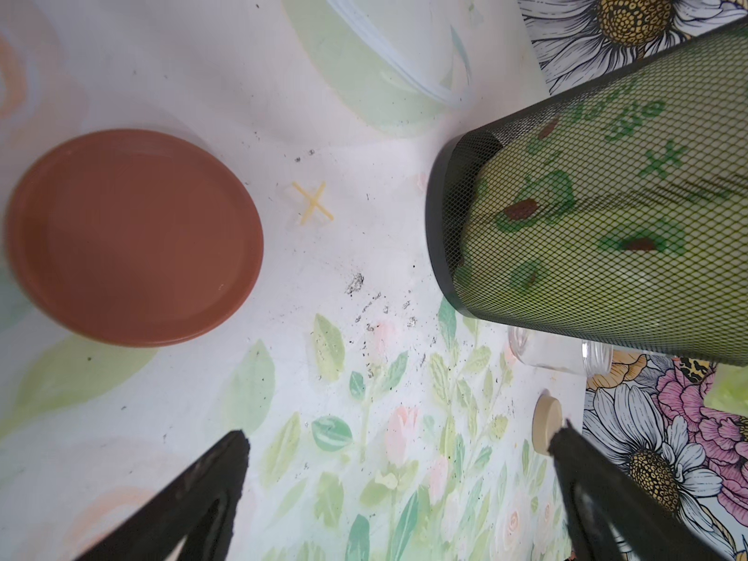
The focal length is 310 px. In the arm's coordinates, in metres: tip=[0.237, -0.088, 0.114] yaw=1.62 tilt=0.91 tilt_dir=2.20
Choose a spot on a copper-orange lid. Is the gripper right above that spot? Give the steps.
Copper-orange lid: at (133, 237)
Where the gripper would land: (256, 369)
Offset right in the image ≈ -0.051 m
Offset up in the image ≈ 0.063 m
Image right, in the arm's axes = (cos(yaw), sin(yaw)) = (cos(1.62), sin(1.62)) = (-0.049, 0.999)
Image up, in the arm's axes = (-sin(yaw), cos(yaw)) = (-0.999, -0.049)
Move = offset right · image right + offset up · image up = -0.051 · (-0.049, 0.999) + 0.063 · (-0.999, -0.049) = (-0.060, -0.054) m
Target = tip + move = (0.237, -0.088) + (-0.060, -0.054) = (0.177, -0.142) m
Distance to move = √((-0.060)² + (-0.054)²) = 0.081 m
Lined up (within 0.02 m)? 0.081 ≥ 0.02, so no
